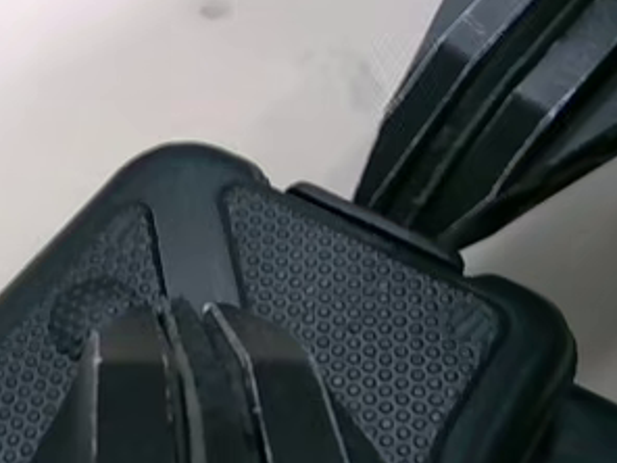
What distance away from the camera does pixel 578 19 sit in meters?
0.13

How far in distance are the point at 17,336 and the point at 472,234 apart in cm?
6.8

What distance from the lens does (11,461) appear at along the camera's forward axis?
0.303ft

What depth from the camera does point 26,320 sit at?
105 mm

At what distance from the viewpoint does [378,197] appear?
130 mm

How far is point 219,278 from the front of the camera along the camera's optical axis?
11.2 centimetres

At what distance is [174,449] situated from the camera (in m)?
0.06

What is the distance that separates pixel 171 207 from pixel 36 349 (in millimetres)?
30

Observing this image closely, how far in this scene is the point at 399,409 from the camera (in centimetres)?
10.5

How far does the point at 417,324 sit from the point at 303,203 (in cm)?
2.5

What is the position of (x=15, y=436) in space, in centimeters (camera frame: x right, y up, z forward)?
(-3.6, -2.5, 9.4)

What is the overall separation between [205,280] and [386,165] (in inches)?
1.38

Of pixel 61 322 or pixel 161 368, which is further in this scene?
pixel 61 322

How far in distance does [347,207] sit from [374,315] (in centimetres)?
2.0

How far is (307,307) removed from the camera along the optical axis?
111 millimetres

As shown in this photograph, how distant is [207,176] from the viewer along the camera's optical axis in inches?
4.87

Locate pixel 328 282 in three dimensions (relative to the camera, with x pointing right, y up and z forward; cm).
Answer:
(0.2, -0.7, 11.4)

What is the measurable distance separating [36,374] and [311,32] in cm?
15.2

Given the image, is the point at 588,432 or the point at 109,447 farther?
the point at 588,432

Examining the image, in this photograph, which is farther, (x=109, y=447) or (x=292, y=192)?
(x=292, y=192)

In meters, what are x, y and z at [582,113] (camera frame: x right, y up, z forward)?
(0.037, 0.016, 0.122)
